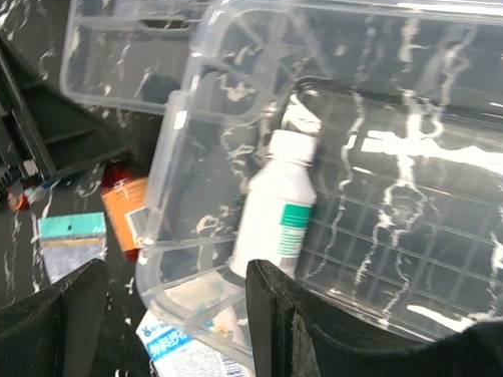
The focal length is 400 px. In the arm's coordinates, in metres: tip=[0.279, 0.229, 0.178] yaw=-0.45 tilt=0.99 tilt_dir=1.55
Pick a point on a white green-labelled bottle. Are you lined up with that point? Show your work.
White green-labelled bottle: at (277, 213)
Where the gripper would land if it went straight down: (280, 245)
Offset right in the image ~ -0.001 m
Offset up in the image ~ 0.021 m
Image right, in the arm's axes = (cos(yaw), sin(yaw)) = (cos(-0.45), sin(-0.45)) = (0.900, -0.435)
Image up, in the arm's axes = (-sin(yaw), cos(yaw)) = (0.435, 0.900)
Move = offset right * image right + offset up * image up = -0.001 * (0.900, -0.435) + 0.021 * (0.435, 0.900) = (0.008, 0.019) m
Target = tip + move = (0.279, 0.229) + (0.008, 0.019) = (0.287, 0.248) m
Length of the move = sqrt(0.008**2 + 0.019**2) = 0.021 m
Lined up (within 0.02 m)? 0.021 >= 0.02, so no
